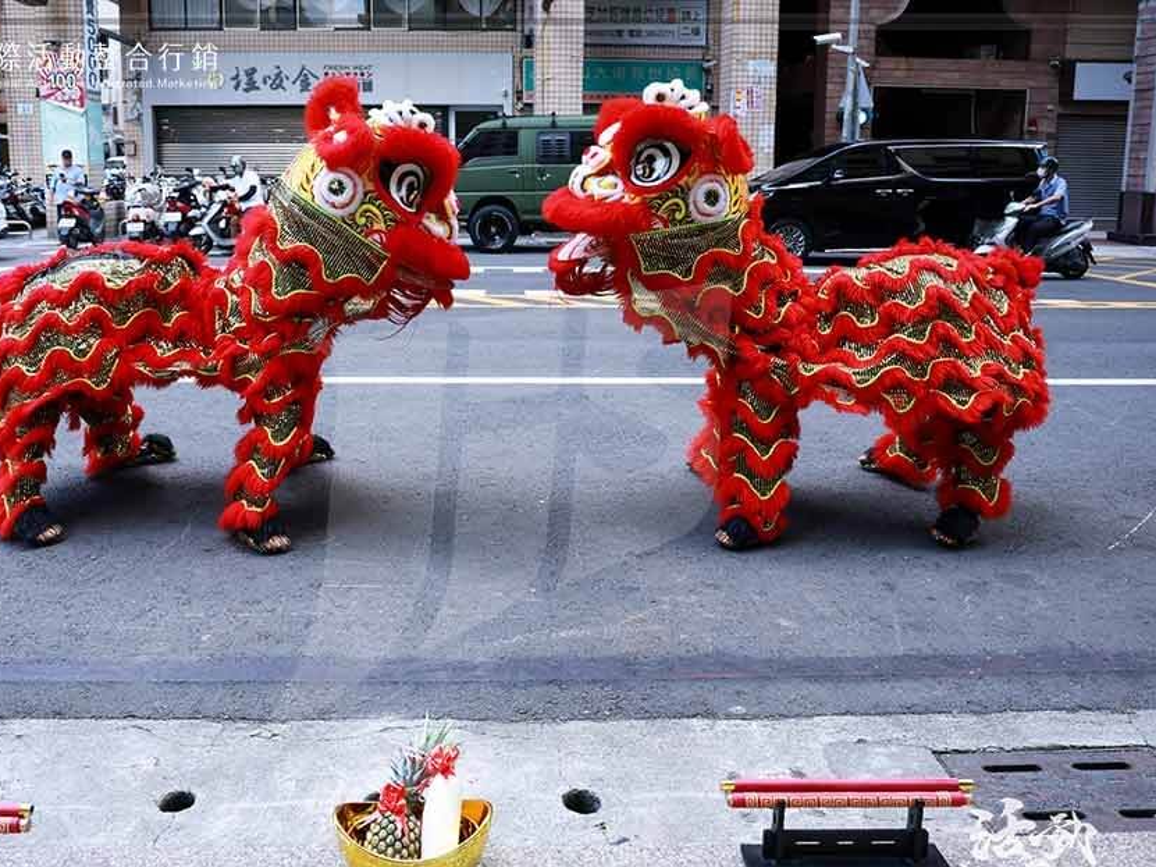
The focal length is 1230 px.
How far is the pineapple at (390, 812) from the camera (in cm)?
275.2
